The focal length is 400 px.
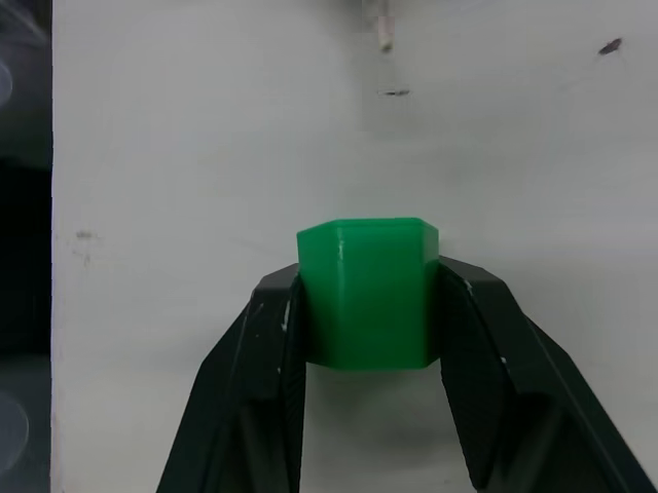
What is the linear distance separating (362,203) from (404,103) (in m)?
0.03

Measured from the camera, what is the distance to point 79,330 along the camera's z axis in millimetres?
109

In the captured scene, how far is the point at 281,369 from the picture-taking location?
0.06m

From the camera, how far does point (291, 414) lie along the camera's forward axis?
6.6 centimetres

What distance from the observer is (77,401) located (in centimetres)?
10.5

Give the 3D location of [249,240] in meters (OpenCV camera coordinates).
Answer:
(-0.022, -0.001, 0.110)

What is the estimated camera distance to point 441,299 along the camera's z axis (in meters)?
0.08

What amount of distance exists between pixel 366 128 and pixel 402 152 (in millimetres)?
12

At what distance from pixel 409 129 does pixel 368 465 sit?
0.09m

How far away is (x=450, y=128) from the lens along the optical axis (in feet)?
0.37

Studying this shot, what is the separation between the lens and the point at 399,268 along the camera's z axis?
0.250 feet

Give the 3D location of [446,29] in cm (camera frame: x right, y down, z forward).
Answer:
(3.5, -6.4, 11.9)

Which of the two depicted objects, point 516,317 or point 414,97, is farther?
point 414,97

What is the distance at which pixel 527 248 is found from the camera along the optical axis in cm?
10.4

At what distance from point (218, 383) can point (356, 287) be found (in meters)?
0.03

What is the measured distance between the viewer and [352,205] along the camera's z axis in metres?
0.11

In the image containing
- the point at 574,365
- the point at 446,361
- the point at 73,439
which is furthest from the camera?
the point at 73,439

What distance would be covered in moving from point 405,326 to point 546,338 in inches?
0.93

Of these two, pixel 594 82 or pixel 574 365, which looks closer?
pixel 574 365

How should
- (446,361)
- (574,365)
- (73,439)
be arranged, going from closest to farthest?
(574,365) → (446,361) → (73,439)

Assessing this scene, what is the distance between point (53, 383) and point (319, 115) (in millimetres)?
104

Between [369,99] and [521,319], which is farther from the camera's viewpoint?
[369,99]

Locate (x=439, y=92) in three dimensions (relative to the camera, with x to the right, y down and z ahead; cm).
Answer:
(3.2, -4.3, 11.6)
